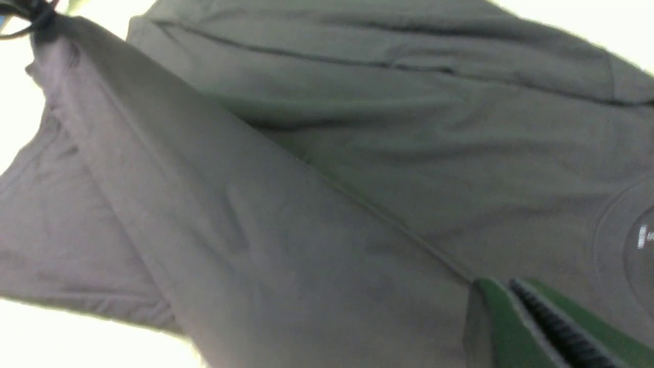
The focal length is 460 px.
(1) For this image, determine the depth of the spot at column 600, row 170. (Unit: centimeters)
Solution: 39.5
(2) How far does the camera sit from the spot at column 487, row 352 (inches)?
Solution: 3.4
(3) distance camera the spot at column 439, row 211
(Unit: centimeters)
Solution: 39.7
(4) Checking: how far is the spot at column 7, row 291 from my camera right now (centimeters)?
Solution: 41.8
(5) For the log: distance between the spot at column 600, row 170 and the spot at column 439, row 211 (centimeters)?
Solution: 14.0
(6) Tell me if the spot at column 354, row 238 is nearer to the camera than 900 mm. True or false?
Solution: true
